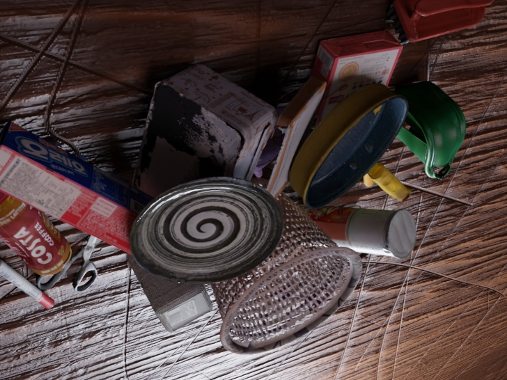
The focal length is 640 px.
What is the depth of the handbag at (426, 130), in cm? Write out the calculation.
Edges: (431, 81), (431, 178)
Physical span parallel to the image plane ≈ 14.8 cm
Span in the image = 178 - 81 = 97 px
Depth = focal length * physical span / span in the image = 640 * 14.8 / 97 = 97.6 cm
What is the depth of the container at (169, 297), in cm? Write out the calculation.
Edges: (129, 254), (170, 332)
Physical span parallel to the image plane ≈ 13.3 cm
Span in the image = sqrt((170 - 129)^2 + (332 - 254)^2) = 88 px
Depth = focal length * physical span / span in the image = 640 * 13.3 / 88 = 96.7 cm
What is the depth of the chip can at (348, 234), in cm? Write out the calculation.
Edges: (295, 205), (410, 213)
Physical span parallel to the image plane ≈ 17.9 cm
Span in the image = sqrt((410 - 295)^2 + (213 - 205)^2) = 115 px
Depth = focal length * physical span / span in the image = 640 * 17.9 / 115 = 99.6 cm
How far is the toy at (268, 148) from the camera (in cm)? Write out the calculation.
Edges: (289, 107), (252, 178)
Physical span parallel to the image plane ≈ 11.3 cm
Span in the image = sqrt((289 - 252)^2 + (178 - 107)^2) = 80 px
Depth = focal length * physical span / span in the image = 640 * 11.3 / 80 = 90.4 cm
